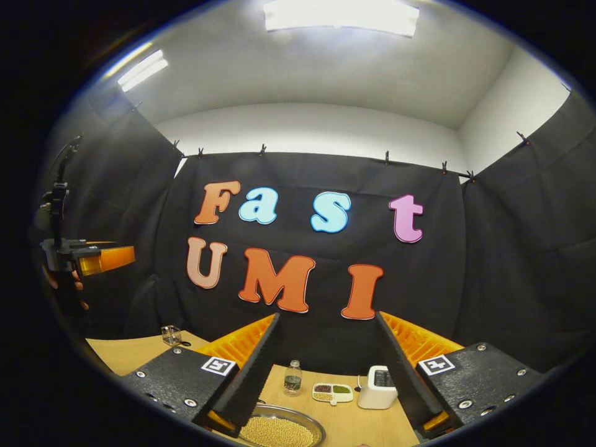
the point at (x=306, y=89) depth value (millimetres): 1943
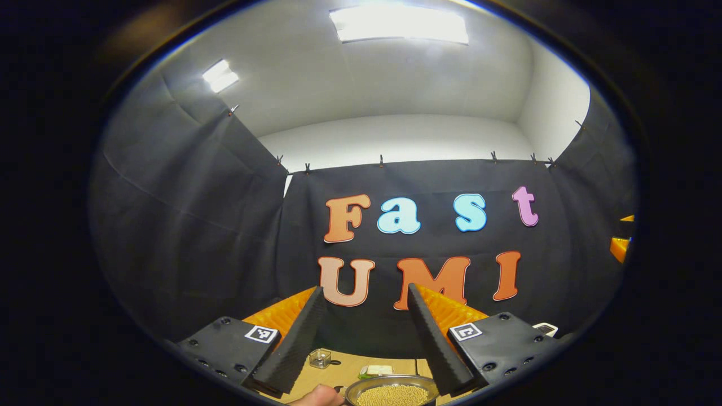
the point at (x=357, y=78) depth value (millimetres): 1769
